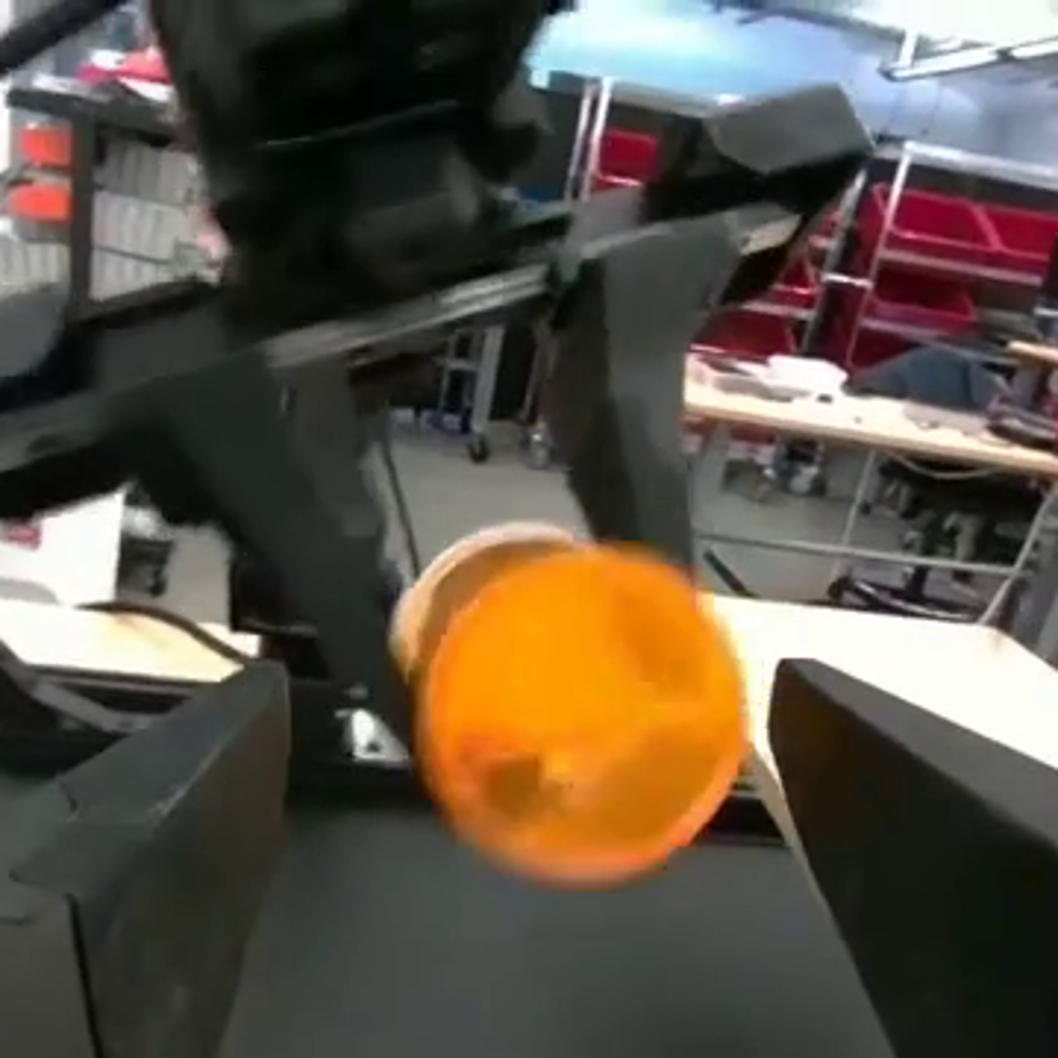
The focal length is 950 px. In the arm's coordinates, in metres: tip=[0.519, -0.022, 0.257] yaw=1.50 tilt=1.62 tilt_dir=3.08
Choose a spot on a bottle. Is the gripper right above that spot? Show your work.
Bottle: at (577, 715)
Going straight down, the gripper lands at: (511, 779)
Gap right in the picture ~ 0.008 m
Gap up in the picture ~ 0.005 m
Picture right, in the arm's axes = (cos(yaw), sin(yaw)) = (cos(1.50), sin(1.50)) = (0.071, 0.997)
Picture up, in the arm's axes = (-sin(yaw), cos(yaw)) = (-0.997, 0.071)
Move = gap right * picture right + gap up * picture up = 0.008 * (0.071, 0.997) + 0.005 * (-0.997, 0.071) = (-0.004, 0.008) m
Goal = tip + move = (0.519, -0.022) + (-0.004, 0.008) = (0.515, -0.014) m
Distance to move = sqrt((-0.004)**2 + 0.008**2) = 0.009 m
Lined up (within 0.02 m)? 0.009 < 0.02, so yes
